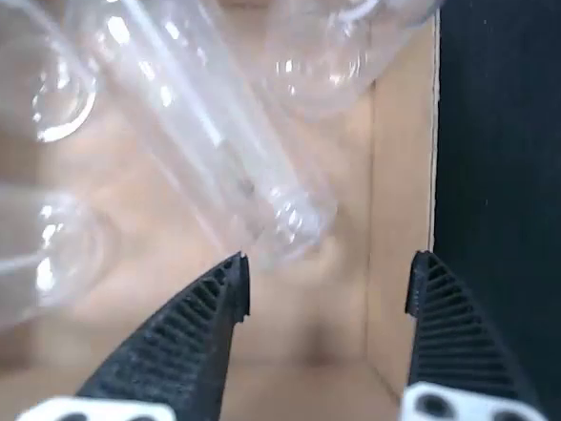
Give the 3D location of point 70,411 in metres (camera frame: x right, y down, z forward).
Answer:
(-0.036, 0.035, 0.075)

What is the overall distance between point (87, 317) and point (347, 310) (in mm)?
100

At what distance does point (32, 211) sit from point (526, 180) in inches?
7.59

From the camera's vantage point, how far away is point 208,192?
167 mm

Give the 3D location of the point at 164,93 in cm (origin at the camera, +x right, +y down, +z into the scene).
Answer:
(-4.4, -4.5, 16.5)

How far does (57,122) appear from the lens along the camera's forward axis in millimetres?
162

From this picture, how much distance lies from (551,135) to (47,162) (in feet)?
0.66

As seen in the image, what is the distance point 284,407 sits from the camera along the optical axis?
140 mm

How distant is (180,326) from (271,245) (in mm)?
73

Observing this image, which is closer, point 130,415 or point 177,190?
point 130,415

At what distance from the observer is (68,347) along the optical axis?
0.16m

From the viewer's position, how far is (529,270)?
17.9cm

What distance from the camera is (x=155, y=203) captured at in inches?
6.54

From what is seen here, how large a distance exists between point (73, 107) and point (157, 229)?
5.4 centimetres

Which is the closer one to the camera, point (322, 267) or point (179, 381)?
point (179, 381)

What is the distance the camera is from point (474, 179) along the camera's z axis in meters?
0.17

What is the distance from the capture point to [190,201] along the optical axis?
0.548 ft

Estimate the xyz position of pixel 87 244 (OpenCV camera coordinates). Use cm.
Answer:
(-7.2, 1.3, 16.3)

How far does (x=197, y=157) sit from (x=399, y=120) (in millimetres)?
76

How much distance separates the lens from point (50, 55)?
0.16 metres
